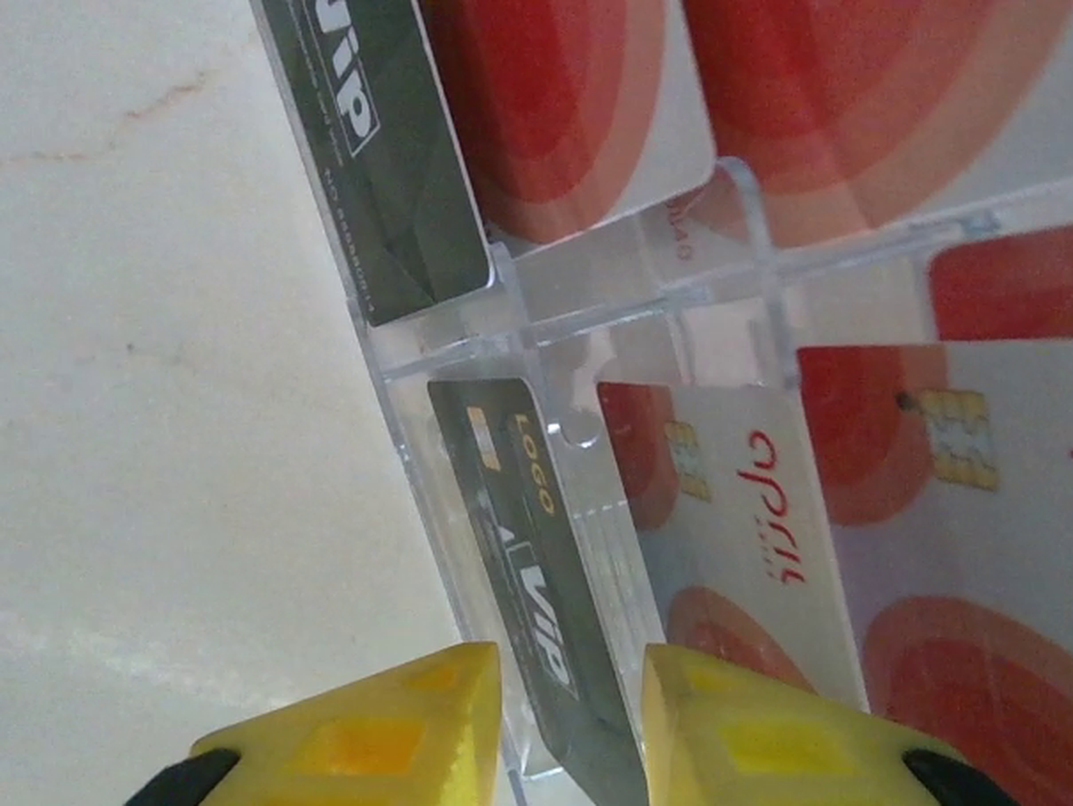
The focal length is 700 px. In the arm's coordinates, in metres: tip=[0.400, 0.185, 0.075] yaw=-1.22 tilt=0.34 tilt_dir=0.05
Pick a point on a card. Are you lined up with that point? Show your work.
Card: pixel (357, 79)
Where the gripper would land: (545, 546)
Offset right in the picture ≈ -0.030 m
Offset up in the picture ≈ 0.084 m
Picture right, in the arm's axes = (cos(yaw), sin(yaw)) = (cos(-1.22), sin(-1.22)) = (0.344, -0.939)
Picture up, in the arm's axes = (-sin(yaw), cos(yaw)) = (0.939, 0.344)
Move = offset right · picture right + offset up · picture up = -0.030 · (0.344, -0.939) + 0.084 · (0.939, 0.344) = (0.069, 0.057) m
Goal = tip + move = (0.400, 0.185) + (0.069, 0.057) = (0.469, 0.242) m
Distance to move = √(0.069² + 0.057²) = 0.089 m
Lined up (within 0.02 m)? 0.089 ≥ 0.02, so no
